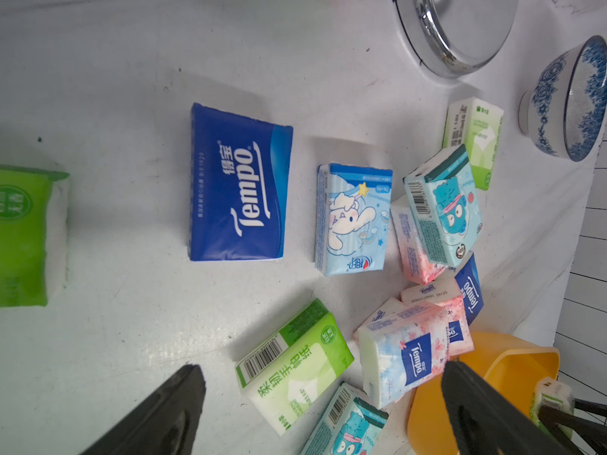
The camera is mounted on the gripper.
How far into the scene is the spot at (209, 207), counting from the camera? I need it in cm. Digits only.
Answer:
13.2
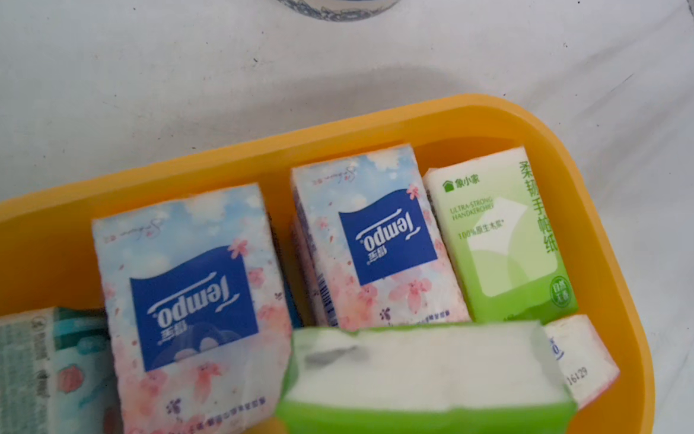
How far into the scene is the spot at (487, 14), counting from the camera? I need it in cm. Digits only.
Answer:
24.2
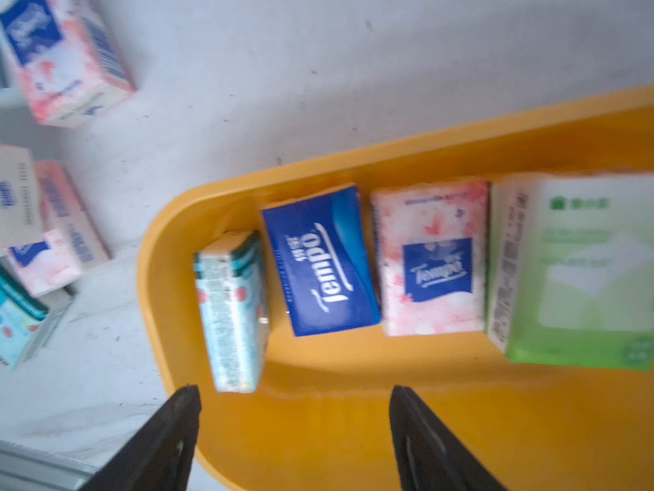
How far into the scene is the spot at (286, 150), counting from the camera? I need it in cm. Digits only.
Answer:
16.2
